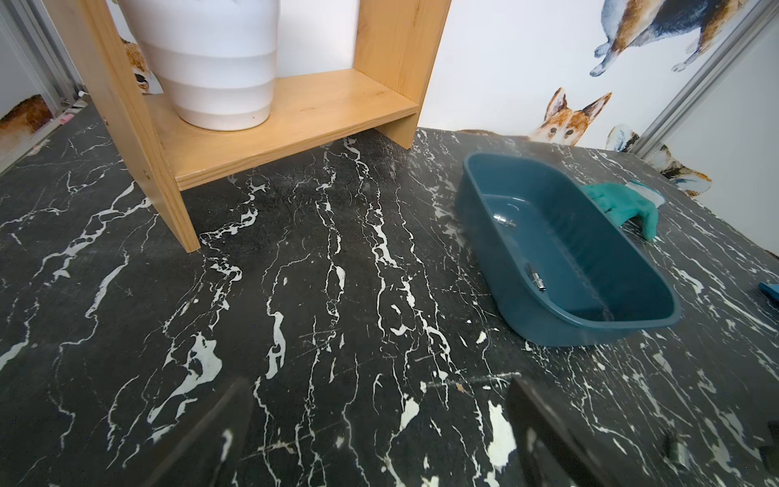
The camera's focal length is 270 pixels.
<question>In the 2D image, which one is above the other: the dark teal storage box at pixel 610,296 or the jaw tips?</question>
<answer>the dark teal storage box at pixel 610,296</answer>
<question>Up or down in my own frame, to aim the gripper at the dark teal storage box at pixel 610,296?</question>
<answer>down</answer>
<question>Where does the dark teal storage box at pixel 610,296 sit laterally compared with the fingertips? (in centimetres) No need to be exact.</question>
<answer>right 26 cm</answer>
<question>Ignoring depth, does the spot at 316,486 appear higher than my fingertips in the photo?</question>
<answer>no</answer>
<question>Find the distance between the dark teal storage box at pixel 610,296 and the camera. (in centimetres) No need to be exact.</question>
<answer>31 cm</answer>
